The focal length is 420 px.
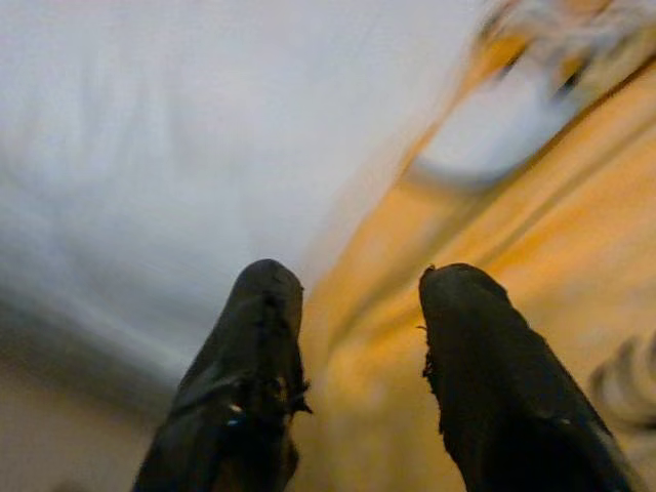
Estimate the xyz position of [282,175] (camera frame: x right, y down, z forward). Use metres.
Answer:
(-0.025, -0.040, 0.240)

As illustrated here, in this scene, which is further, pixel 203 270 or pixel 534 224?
pixel 203 270

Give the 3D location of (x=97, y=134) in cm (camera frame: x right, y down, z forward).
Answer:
(-13.6, -6.7, 25.0)

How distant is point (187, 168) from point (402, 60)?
0.165m

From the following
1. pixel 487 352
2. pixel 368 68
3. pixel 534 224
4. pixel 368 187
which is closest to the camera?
pixel 487 352

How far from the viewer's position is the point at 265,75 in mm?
271

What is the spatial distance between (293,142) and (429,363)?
0.608ft

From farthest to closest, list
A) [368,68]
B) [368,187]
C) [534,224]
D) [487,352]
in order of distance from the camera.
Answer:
[368,68]
[368,187]
[534,224]
[487,352]

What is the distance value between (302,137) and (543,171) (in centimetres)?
13.3

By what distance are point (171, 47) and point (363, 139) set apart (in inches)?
5.72

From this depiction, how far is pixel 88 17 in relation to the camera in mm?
285

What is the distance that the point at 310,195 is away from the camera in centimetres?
23.5

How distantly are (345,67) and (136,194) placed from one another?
158mm

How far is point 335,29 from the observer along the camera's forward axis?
30.3cm

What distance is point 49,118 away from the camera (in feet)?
0.830

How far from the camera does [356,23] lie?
12.16 inches

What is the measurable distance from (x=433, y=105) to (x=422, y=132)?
28 mm

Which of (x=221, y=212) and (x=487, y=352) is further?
(x=221, y=212)

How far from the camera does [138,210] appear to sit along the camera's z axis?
0.794 ft

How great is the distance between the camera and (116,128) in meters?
0.251

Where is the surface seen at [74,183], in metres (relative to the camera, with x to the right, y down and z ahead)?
(-0.149, -0.037, 0.248)

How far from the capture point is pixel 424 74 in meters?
0.284

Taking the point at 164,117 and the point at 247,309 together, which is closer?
the point at 247,309
